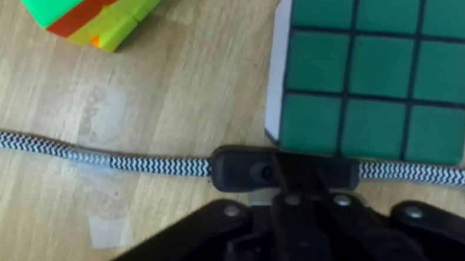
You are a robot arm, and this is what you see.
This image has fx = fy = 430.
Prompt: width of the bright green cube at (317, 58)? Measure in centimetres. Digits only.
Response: 1.7

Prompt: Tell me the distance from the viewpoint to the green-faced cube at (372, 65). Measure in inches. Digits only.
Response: 4.9

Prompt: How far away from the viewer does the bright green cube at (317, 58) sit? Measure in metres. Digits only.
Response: 0.125

